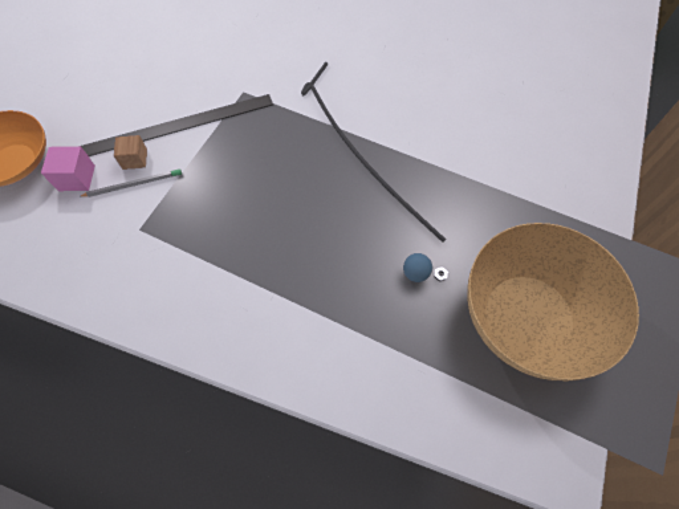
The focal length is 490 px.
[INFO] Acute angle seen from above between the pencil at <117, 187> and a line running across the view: 17°
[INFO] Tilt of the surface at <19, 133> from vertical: 52°
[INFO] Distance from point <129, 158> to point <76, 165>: 58 mm
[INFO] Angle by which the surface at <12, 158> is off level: 0°
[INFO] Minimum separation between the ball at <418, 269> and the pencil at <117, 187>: 297 mm
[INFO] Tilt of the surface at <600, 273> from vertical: 21°
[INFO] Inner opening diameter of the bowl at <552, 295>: 156 mm
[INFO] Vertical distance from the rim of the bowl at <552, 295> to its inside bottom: 64 mm
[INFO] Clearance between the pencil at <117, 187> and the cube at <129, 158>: 18 mm
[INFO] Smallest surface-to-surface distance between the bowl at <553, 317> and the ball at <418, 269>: 45 mm
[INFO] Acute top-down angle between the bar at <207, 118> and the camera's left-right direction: 20°
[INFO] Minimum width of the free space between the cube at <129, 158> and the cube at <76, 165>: 35 mm
